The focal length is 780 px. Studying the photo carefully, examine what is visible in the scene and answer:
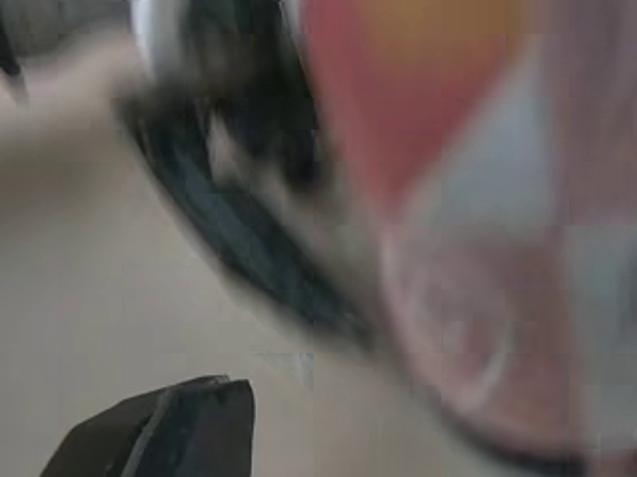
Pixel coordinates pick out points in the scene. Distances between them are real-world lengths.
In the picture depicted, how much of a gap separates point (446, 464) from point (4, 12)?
0.21m

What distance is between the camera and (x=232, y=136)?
21.9cm

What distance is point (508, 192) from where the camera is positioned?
9.2 centimetres

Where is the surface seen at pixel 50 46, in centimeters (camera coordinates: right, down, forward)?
(-8.9, -6.4, 29.1)

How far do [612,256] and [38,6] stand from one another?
235 mm

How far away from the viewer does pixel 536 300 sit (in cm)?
10.3

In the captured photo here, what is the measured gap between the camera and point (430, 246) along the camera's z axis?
0.347 ft

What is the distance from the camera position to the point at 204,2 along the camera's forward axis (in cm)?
19.9

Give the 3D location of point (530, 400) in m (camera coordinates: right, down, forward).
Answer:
(0.032, 0.025, 0.116)

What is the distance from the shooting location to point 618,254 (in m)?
0.10

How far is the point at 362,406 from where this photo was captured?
0.526ft

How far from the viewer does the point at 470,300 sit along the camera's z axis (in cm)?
10.8

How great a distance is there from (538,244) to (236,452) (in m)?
0.04

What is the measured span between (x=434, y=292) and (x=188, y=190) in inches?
3.82

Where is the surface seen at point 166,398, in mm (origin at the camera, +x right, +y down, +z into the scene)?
(-15, 16, 81)

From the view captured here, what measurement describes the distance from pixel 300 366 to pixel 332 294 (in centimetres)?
1.9

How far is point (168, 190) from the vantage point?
19.8 cm

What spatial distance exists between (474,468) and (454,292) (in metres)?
0.05
